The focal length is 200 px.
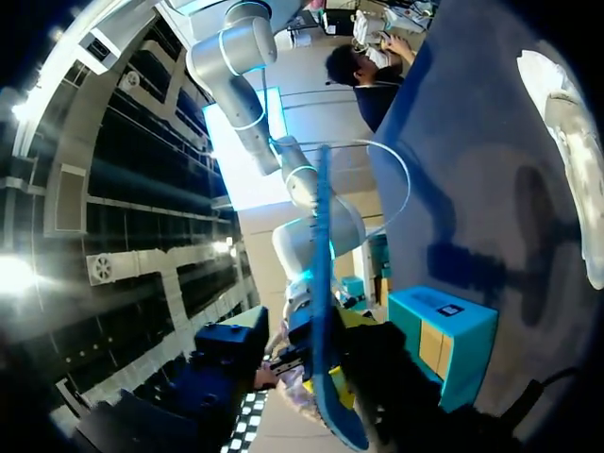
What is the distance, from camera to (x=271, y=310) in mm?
2411

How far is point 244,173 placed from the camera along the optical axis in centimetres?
166.8

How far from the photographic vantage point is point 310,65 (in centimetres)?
192.3

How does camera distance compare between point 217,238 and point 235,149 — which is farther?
point 217,238

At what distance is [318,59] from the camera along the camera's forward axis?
75.07 inches

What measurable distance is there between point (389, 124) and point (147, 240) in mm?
4583

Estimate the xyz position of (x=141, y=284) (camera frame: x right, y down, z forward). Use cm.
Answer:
(-327.6, 109.8, 305.0)

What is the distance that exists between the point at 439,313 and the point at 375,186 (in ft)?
6.35

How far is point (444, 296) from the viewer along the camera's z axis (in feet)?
1.36

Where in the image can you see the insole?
(321, 282)

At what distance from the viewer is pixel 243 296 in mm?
6760

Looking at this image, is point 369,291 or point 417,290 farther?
point 369,291

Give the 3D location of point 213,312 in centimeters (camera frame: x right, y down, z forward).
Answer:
(-253.9, 240.4, 515.6)

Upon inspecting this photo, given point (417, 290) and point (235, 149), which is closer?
point (417, 290)

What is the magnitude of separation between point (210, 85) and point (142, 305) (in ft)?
14.57

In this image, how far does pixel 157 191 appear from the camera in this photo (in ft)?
12.18

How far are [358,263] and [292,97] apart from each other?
2.04 m

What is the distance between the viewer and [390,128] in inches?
24.99
